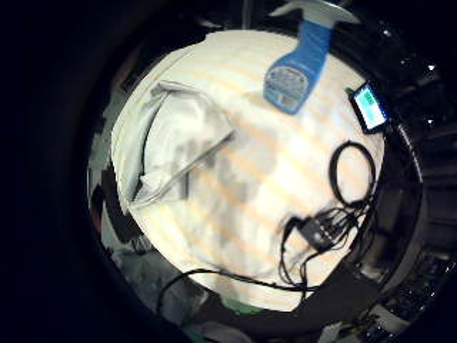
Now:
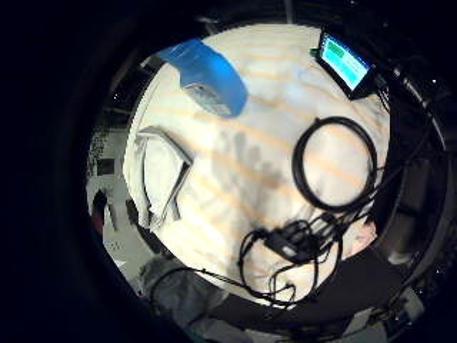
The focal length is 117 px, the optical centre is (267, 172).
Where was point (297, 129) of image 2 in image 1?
[334, 142]
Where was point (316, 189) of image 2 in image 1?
[340, 187]
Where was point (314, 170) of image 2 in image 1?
[340, 174]
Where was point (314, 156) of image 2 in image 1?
[341, 164]
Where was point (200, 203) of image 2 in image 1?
[228, 183]
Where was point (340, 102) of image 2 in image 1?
[359, 133]
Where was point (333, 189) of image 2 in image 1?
[349, 190]
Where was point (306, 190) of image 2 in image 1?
[335, 186]
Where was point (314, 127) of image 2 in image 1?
[346, 145]
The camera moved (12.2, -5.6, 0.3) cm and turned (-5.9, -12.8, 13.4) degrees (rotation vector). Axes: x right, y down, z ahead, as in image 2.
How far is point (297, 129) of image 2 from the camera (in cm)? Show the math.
Match in image 1: (334, 142)
Lens distortion: too large to triangulate
Depth by eye ≈ 18.0 cm
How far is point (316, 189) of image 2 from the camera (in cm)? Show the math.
Match in image 1: (340, 187)
Lens distortion: too large to triangulate
Depth by eye ≈ 17.6 cm
